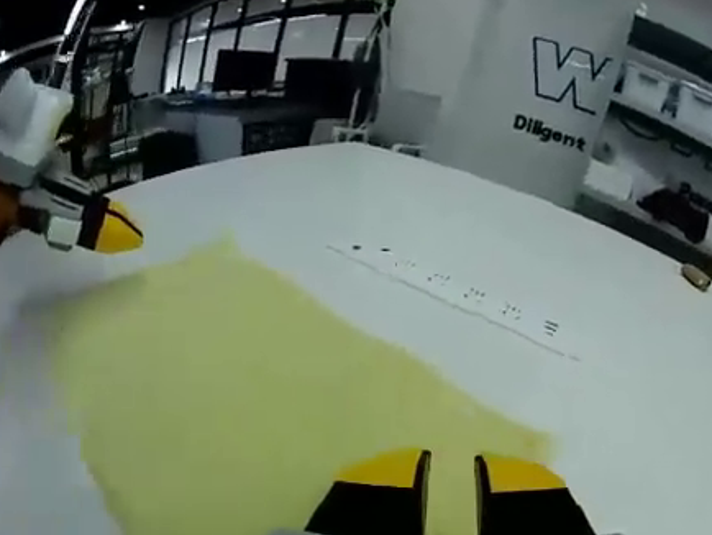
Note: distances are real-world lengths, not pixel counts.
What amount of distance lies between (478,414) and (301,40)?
4426 millimetres

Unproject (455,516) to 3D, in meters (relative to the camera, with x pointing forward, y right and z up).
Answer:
(0.136, 0.043, -0.124)

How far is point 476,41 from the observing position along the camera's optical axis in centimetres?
190.4

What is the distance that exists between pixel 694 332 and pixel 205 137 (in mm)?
2557

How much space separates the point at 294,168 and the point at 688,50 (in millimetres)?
2181

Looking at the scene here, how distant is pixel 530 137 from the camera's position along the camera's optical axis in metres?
2.080

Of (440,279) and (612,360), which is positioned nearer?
(612,360)

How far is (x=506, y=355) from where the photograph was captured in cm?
25.6

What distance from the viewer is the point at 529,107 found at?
6.621 feet

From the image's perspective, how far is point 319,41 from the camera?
3.375 metres

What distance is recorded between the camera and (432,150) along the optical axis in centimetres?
219.1

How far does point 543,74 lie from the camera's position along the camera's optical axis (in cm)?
187.6

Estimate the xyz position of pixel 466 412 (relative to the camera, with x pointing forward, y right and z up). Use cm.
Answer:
(20.1, 6.8, -9.4)

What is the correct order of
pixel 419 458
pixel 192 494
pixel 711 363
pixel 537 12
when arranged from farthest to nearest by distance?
pixel 537 12 → pixel 711 363 → pixel 192 494 → pixel 419 458

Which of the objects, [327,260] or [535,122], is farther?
[535,122]

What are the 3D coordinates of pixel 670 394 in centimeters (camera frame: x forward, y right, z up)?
(20.9, 29.0, -11.9)

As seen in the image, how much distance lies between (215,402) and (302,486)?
2.99 inches

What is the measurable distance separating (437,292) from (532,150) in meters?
2.267

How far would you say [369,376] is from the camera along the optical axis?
22.2 centimetres

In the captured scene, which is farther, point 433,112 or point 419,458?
point 433,112

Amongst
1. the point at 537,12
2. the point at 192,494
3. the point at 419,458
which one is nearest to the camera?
the point at 419,458

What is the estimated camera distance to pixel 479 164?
2362 millimetres

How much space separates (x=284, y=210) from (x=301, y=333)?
0.263m
